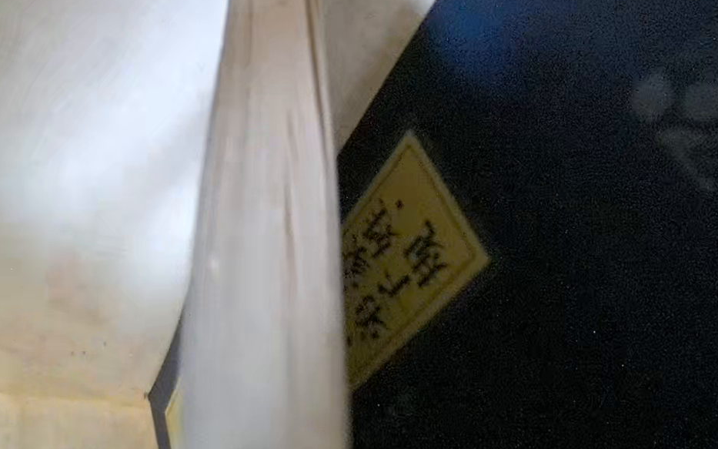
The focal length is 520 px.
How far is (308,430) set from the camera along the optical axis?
0.210ft

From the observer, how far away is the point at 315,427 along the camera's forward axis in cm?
6.4

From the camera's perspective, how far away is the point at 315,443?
2.51 inches

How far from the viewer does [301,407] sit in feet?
0.213

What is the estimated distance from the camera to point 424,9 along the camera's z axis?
0.400ft
